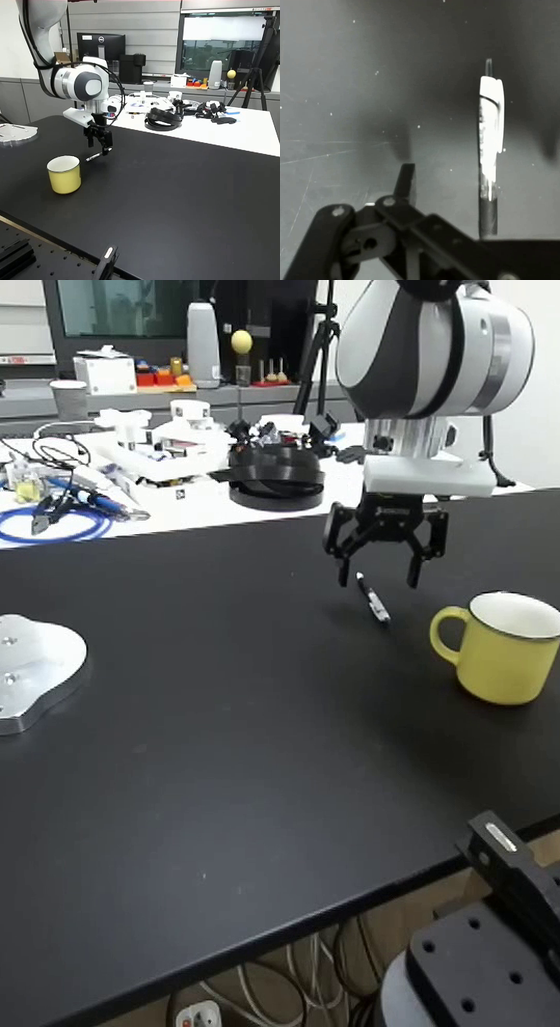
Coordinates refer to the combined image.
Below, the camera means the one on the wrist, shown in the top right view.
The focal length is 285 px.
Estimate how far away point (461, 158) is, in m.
0.184
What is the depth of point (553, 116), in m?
0.177
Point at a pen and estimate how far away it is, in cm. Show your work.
Location: (489, 136)
Opposite edges: (478, 148), (502, 148)
Size in the image = 502 - 478 = 24 px
Actual size ≈ 1.6 cm
Distance = focal length × actual size / size in the image = 285 × 1.6 / 24 = 19.0 cm
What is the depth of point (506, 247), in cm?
9.2
